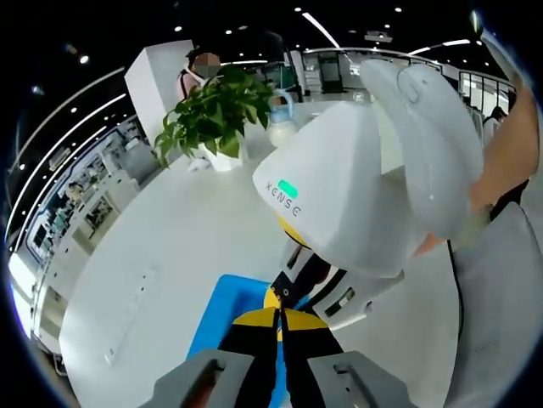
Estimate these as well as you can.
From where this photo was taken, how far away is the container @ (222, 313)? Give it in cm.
Estimated at 21.7 cm.
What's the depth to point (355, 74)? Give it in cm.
419.2 cm.
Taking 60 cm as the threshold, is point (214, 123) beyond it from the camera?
no
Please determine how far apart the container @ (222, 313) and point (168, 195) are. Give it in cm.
Around 53.6 cm, point to point.
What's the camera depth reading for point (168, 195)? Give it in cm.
Looks like 56.7 cm.
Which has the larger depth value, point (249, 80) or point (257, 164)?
The more distant is point (257, 164).
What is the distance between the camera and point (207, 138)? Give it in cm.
Depth: 42.1 cm.
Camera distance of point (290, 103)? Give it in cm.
49.6 cm from the camera.
